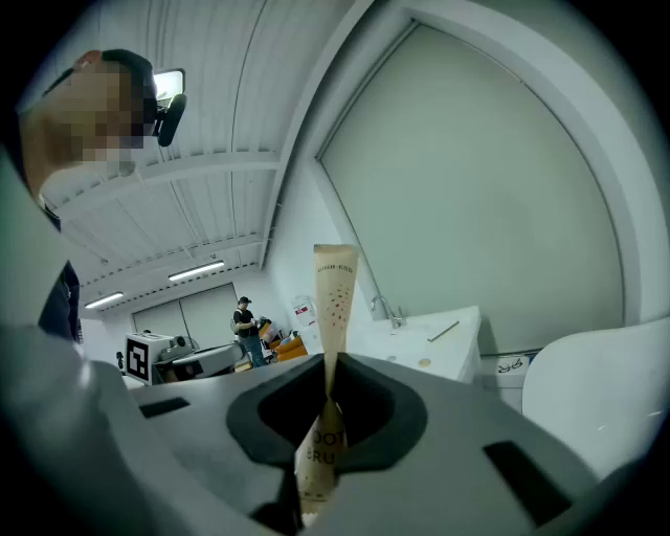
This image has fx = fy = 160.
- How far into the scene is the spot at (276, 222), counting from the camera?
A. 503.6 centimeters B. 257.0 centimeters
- B
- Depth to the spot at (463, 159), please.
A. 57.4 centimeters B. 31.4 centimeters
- A
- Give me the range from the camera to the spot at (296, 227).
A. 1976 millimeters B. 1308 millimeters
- A
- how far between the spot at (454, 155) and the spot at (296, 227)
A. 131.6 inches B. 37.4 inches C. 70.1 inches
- C
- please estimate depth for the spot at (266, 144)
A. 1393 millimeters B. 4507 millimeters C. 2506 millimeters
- A
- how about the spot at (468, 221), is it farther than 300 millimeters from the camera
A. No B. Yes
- B
